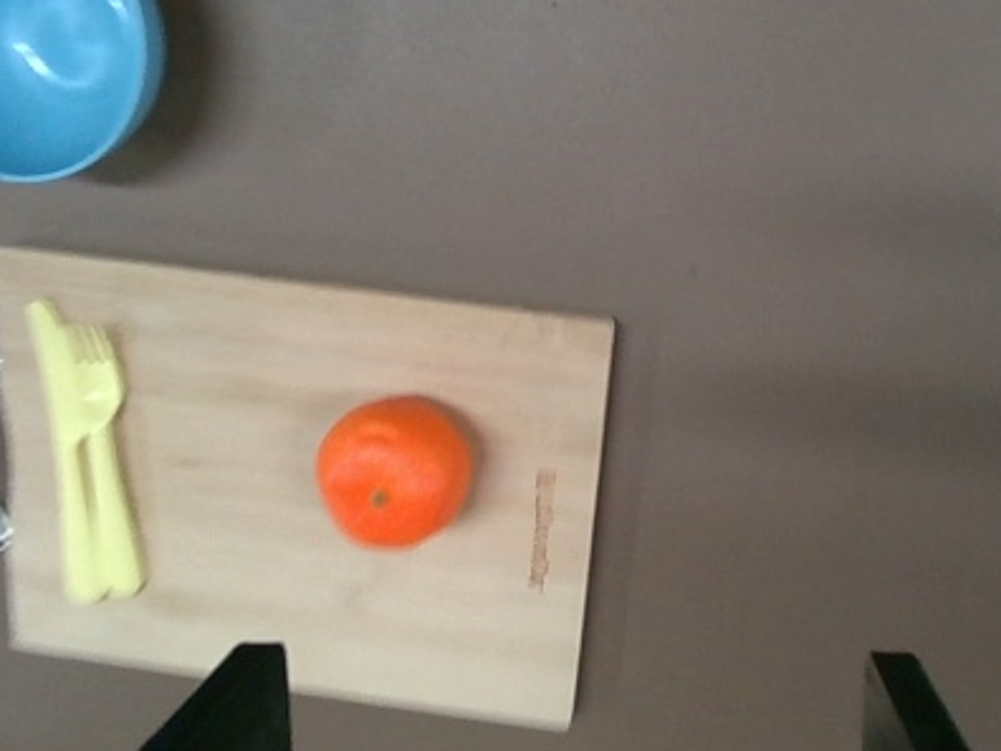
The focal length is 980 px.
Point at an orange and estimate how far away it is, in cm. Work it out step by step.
Position in the image: (393, 461)
Endpoints: (317, 470), (471, 470)
Size in the image = 471 - 317 = 154 px
Real size ≈ 7.4 cm
Depth = focal length * real size / size in the image = 980 * 7.4 / 154 = 47.1 cm
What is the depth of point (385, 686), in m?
0.56
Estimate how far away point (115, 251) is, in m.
0.52
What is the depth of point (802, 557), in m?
0.54
